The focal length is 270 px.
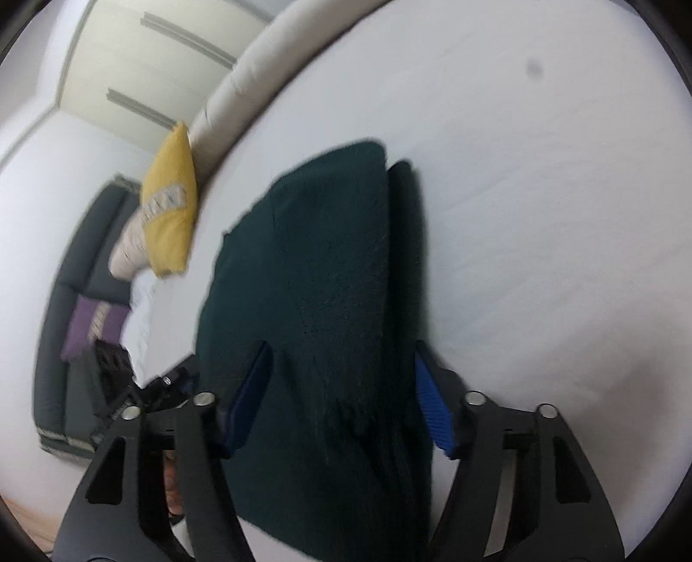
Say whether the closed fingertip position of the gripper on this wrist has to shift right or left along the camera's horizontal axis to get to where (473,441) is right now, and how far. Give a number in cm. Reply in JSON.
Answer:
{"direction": "right", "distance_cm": 3.4}

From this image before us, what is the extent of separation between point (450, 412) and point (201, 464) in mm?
67

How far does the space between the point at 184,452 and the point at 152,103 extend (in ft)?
8.388

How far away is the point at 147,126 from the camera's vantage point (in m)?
1.589

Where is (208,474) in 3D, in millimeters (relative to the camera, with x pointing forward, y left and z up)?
(43, 28, -42)

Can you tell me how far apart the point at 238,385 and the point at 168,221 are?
0.756m

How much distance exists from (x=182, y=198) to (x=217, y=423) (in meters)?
0.764

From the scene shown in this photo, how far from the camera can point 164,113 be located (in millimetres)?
1564

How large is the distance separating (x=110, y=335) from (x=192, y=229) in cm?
102.5

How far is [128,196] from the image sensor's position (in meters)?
1.478

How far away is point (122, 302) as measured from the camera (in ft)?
4.129

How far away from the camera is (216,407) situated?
67 millimetres

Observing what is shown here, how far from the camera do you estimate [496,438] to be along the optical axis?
51mm

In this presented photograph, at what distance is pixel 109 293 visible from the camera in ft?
4.000

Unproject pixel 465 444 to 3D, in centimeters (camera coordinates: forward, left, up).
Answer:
(5.4, -3.3, -4.1)

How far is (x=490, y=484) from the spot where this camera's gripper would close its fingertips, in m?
0.096

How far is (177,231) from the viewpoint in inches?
25.65

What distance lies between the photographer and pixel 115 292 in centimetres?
124.7

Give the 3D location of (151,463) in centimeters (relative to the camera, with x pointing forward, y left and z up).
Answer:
(4.5, 4.8, -4.7)

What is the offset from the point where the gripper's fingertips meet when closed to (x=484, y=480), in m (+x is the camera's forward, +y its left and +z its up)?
(-0.089, -0.031, -0.006)

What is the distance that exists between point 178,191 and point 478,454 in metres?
0.820
